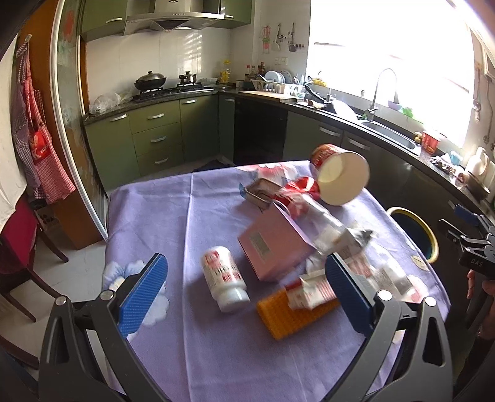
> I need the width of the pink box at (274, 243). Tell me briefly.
The pink box at (274, 243) is approximately 79 millimeters in width.
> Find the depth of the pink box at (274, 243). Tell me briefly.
The depth of the pink box at (274, 243) is 240 millimeters.
